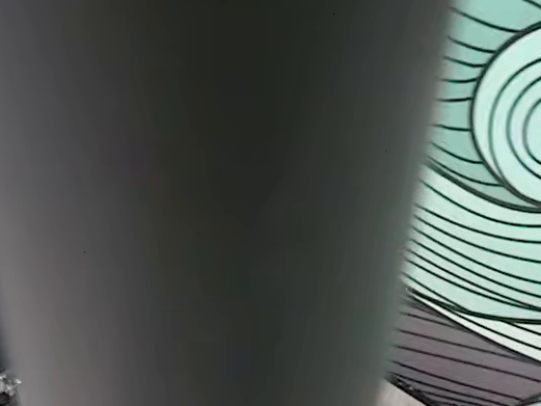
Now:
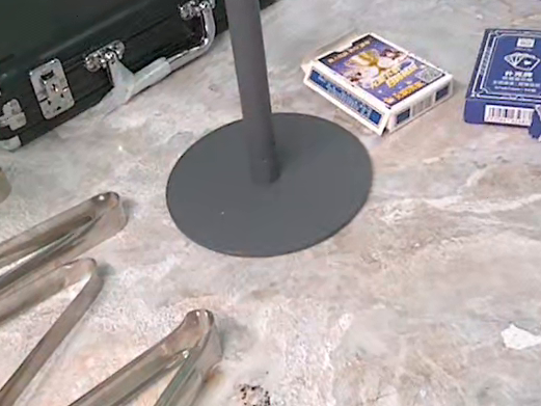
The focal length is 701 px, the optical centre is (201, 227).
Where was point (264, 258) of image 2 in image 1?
out of view
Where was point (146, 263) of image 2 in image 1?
out of view
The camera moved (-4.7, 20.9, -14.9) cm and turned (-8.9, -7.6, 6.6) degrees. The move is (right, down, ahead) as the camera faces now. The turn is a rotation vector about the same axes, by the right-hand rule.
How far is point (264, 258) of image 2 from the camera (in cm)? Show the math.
Same point in image 1: out of view, so can't triangulate
Estimated depth: about 44.9 cm
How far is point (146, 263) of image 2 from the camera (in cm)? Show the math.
Same point in image 1: out of view, so can't triangulate
Estimated depth: about 46.4 cm
